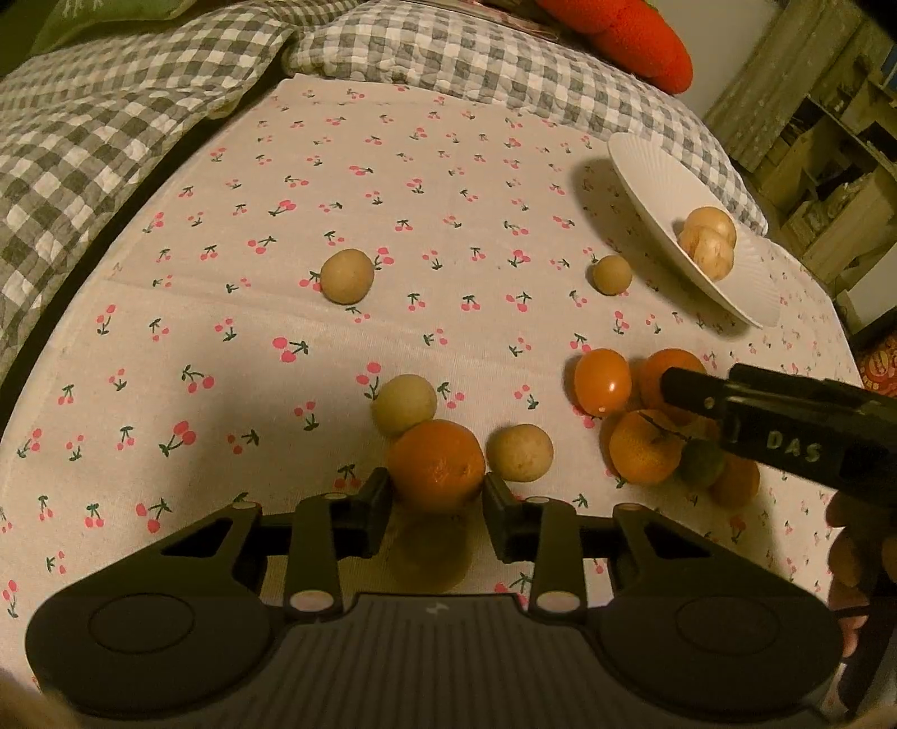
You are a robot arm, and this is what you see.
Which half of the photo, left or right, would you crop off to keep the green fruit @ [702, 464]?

left

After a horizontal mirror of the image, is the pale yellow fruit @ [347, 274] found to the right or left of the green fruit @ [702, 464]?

right

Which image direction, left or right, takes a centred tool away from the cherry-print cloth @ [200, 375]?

right

